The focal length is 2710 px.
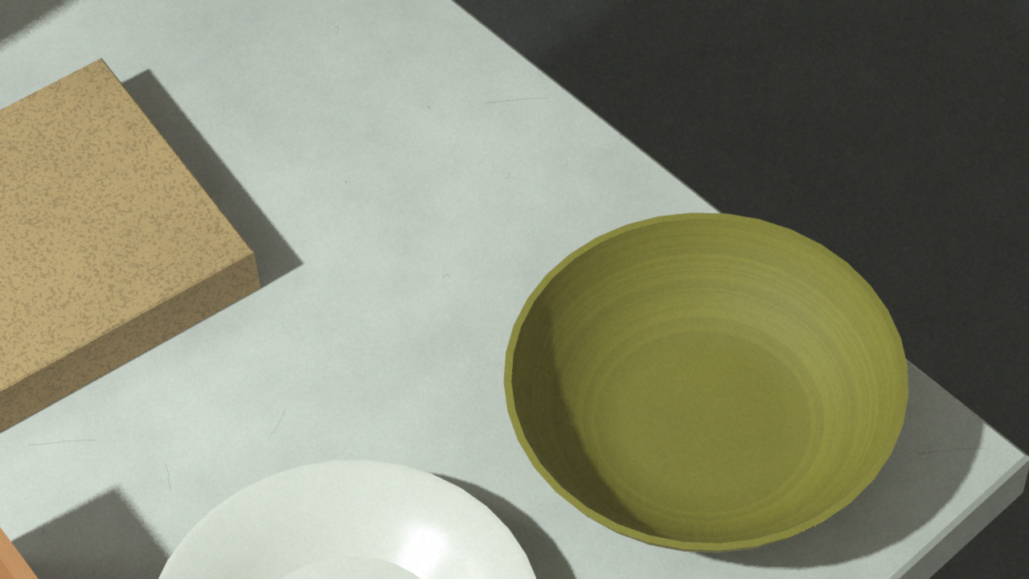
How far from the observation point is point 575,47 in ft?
7.34

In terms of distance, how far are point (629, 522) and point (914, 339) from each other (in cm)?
107.7

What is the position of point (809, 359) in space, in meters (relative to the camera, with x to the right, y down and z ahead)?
(0.116, 0.028, 1.070)

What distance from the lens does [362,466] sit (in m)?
1.03

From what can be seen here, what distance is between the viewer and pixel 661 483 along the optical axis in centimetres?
104.4

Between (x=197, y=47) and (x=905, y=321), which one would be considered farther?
(x=905, y=321)

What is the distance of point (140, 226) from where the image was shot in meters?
1.09

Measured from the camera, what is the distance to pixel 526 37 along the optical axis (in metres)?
2.25

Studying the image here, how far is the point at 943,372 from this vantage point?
2044mm

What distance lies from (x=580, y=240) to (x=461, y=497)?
14.4cm

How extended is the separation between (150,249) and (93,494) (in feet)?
0.34

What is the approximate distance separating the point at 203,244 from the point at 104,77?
100 mm

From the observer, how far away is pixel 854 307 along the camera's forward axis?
41.71 inches

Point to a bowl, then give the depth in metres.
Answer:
[706, 382], 1.070 metres

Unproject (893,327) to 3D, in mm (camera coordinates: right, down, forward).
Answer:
(146, 15, 1043)

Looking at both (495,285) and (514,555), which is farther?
(495,285)

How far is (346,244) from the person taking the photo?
111.9cm

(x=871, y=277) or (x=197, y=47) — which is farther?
(x=871, y=277)
